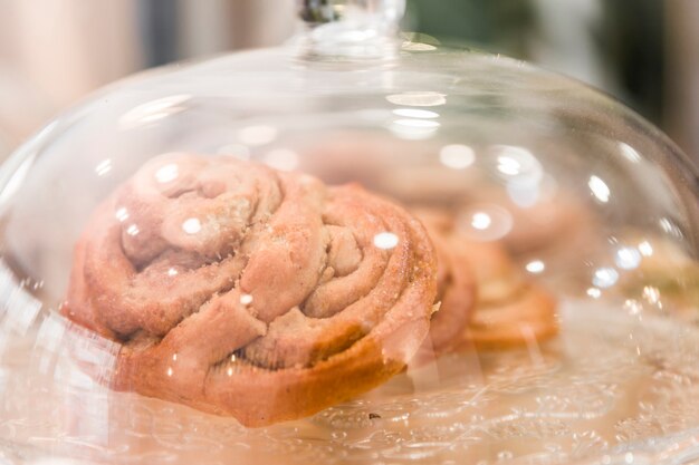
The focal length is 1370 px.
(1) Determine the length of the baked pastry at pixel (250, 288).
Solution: 11.0 centimetres
